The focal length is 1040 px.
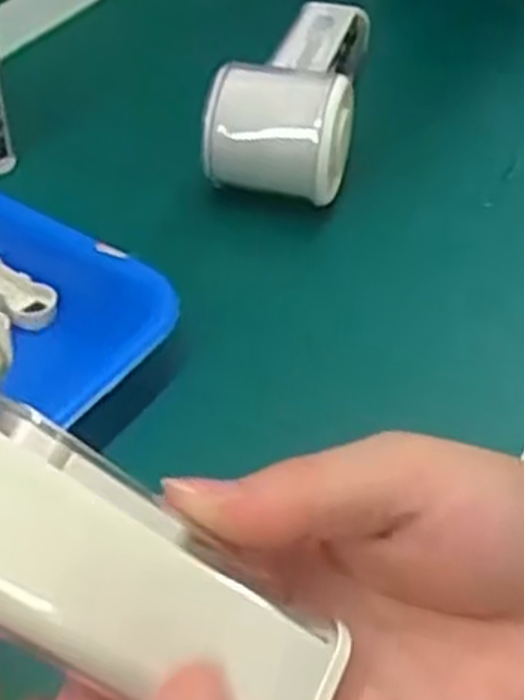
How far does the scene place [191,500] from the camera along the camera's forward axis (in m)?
0.22

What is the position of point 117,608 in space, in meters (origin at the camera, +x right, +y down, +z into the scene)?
(-0.029, 0.052, 0.208)

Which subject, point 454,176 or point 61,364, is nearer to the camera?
point 61,364

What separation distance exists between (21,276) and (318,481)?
0.24 meters

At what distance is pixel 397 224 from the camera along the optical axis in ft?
1.59

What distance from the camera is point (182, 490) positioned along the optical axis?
22.4cm

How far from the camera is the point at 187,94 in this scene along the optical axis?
517 millimetres

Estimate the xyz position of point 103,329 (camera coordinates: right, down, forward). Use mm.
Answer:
(-62, -8, 407)

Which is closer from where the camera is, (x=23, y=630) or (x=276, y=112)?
(x=23, y=630)

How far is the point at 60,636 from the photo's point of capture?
0.666 feet

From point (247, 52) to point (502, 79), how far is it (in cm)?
14.0

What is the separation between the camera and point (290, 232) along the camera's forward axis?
0.48 metres

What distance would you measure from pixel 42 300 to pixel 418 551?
0.24m

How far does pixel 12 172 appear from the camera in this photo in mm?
501

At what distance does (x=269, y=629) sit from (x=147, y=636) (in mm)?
28

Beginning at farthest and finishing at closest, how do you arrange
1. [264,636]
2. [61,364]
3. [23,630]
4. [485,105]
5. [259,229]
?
[485,105] > [259,229] > [61,364] > [264,636] > [23,630]

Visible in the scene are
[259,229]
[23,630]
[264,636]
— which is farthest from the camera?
[259,229]

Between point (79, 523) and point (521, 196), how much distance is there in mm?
351

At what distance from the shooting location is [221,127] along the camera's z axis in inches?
17.45

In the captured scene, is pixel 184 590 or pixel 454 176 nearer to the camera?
pixel 184 590

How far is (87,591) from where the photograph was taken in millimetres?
205

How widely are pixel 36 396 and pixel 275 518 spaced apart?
20.4cm

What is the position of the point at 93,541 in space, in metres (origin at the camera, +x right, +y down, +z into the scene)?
(-0.034, 0.038, 0.207)
